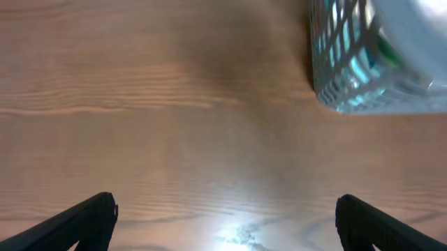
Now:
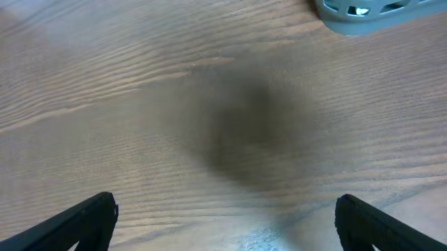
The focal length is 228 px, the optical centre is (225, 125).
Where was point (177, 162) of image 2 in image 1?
[194, 172]
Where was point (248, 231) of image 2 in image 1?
[238, 226]
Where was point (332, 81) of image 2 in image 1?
[311, 139]
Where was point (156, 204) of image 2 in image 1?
[176, 199]
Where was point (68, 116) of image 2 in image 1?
[105, 114]
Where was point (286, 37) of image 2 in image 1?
[288, 98]
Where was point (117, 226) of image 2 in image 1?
[144, 209]
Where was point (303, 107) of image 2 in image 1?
[288, 153]
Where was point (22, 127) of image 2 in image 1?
[59, 114]
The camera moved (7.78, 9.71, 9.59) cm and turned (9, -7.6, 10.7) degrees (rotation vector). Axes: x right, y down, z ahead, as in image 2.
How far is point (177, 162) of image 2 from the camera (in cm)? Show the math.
In image 1: (194, 172)
Lens distortion: small
Corrected for the turn = (194, 172) rotated by (-9, 7.6, -10.7) degrees = (237, 213)
Shift in x = 237 - 177 = 60 px
Pixels from centre = 237 - 225 = 12 px
Depth = (focal length · move right - pixels from centre · move ahead) / shift = (228 · 7.78 - 12 · 9.59) / 60 = (1773.84 - 115.08) / 60 = 1658.76 / 60 = 27.6 cm
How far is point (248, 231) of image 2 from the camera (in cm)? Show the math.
In image 1: (238, 226)
Lens distortion: small
Corrected for the turn = (238, 226) rotated by (-9, 7.6, -10.7) degrees = (296, 268)
Shift in x = 296 - 248 = 48 px
Pixels from centre = 296 - 225 = 71 px
Depth = (focal length · move right - pixels from centre · move ahead) / shift = (228 · 7.78 - 71 · 9.59) / 48 = (1773.84 - 680.89) / 48 = 1092.95 / 48 = 22.8 cm
